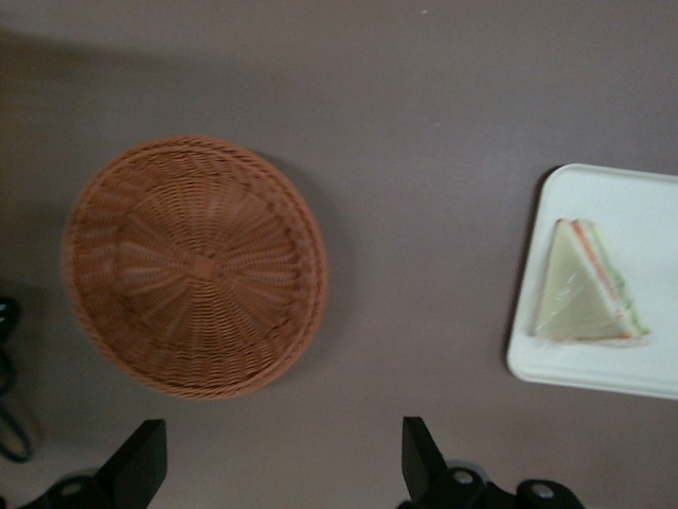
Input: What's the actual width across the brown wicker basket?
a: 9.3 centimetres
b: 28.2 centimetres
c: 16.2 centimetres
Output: b
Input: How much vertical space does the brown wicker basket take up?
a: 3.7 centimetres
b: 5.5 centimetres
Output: b
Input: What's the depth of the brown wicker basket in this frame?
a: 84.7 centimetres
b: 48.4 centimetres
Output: b
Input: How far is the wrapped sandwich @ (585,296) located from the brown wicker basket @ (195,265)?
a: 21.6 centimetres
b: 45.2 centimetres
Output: b
